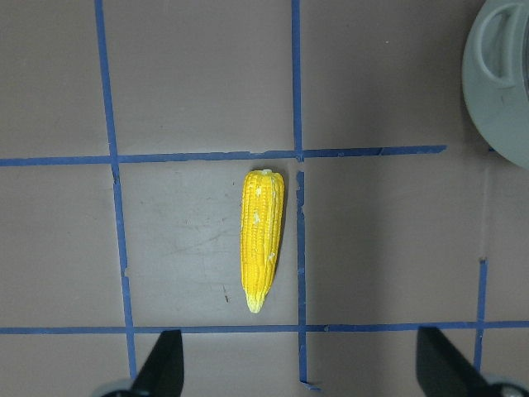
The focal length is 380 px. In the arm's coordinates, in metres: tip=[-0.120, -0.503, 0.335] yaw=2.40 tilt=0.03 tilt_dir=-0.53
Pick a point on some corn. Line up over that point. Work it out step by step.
Corn: at (263, 189)
Going straight down, the gripper lands at: (285, 213)
Offset right in the image ≈ -0.025 m
Offset up in the image ≈ 0.036 m
Image right, in the arm's axes = (cos(yaw), sin(yaw)) = (cos(2.40), sin(2.40)) = (-0.737, 0.675)
Image up, in the arm's axes = (-sin(yaw), cos(yaw)) = (-0.675, -0.737)
Move = offset right * image right + offset up * image up = -0.025 * (-0.737, 0.675) + 0.036 * (-0.675, -0.737) = (-0.006, -0.043) m
New position = tip + move = (-0.120, -0.503) + (-0.006, -0.043) = (-0.126, -0.546) m
Distance to move = sqrt((-0.006)^2 + (-0.043)^2) = 0.043 m
Already lined up (within 0.02 m)? 0.043 >= 0.02, so no
